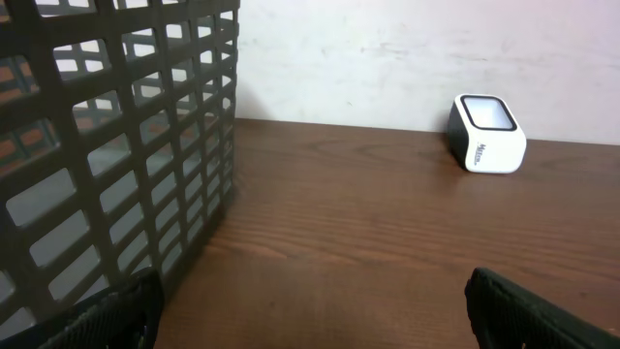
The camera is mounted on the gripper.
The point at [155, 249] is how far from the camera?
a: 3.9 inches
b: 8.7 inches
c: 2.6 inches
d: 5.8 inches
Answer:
b
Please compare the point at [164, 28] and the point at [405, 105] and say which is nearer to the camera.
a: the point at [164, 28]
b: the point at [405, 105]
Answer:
a
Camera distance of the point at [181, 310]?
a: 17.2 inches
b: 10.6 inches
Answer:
b
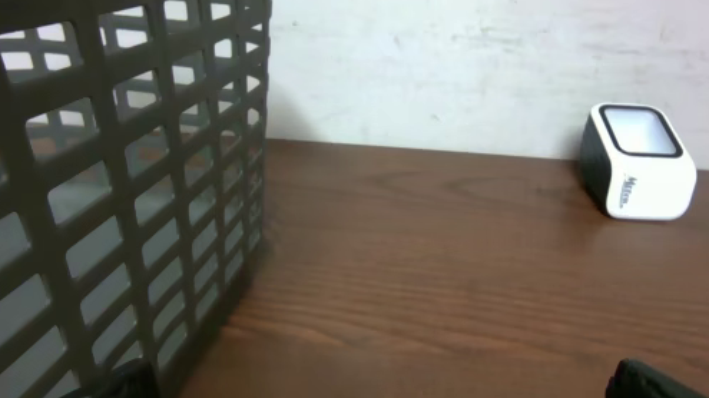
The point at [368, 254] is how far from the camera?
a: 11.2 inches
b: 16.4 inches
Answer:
b
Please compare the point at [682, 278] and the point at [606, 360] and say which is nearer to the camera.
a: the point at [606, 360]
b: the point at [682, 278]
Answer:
a
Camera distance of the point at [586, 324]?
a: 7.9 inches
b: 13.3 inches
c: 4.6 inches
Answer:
b
